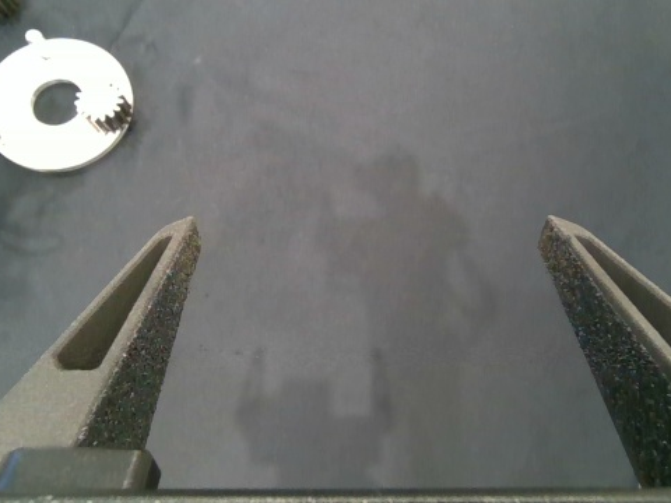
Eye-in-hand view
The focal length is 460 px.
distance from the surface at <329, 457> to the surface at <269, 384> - 80 millimeters
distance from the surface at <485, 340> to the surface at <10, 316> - 425 millimeters
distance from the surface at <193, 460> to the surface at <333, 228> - 235 millimeters
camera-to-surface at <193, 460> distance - 375 millimeters
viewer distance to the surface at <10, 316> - 390 millimeters
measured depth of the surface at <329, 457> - 385 millimeters
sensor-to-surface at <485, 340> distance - 418 millimeters
